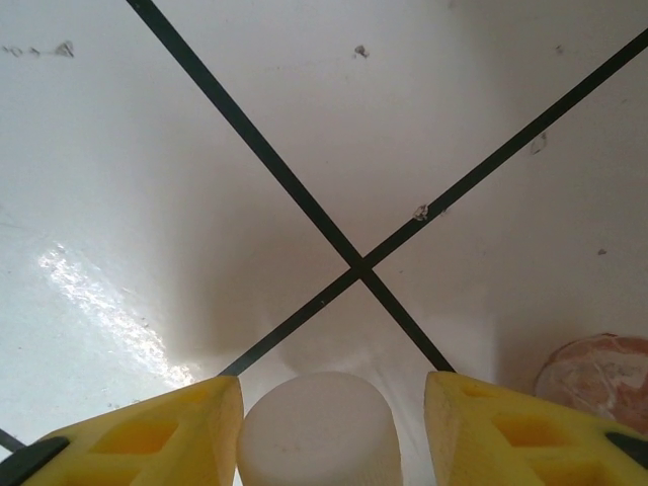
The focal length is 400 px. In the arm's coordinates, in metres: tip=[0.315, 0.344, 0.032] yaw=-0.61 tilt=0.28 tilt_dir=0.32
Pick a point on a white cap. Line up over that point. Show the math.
White cap: at (320, 430)
Going straight down, the gripper lands at: (332, 394)
Offset right in the image ≈ -0.005 m
Offset up in the image ≈ 0.005 m (measured in the arm's xy plane; from this camera angle, the point appears below the landing spot)
Image right, in the arm's axes = (cos(yaw), sin(yaw)) = (cos(-0.61), sin(-0.61)) = (0.820, -0.573)
Image up, in the arm's axes = (-sin(yaw), cos(yaw)) = (0.573, 0.820)
Move = offset right · image right + offset up · image up = -0.005 · (0.820, -0.573) + 0.005 · (0.573, 0.820) = (-0.001, 0.007) m
New position = tip + move = (0.315, 0.344) + (-0.001, 0.007) = (0.314, 0.351) m
Distance to move = √((-0.001)² + 0.007²) = 0.007 m
Lined up before the move (within 0.02 m)? 0.007 < 0.02, so yes
